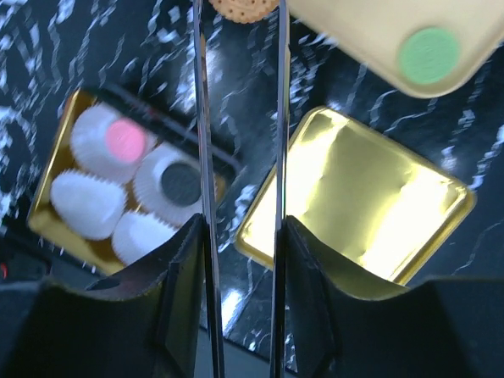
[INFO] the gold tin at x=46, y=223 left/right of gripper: Left.
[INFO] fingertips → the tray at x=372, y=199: 21.8cm.
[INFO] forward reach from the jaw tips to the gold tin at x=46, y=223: 11.8cm.
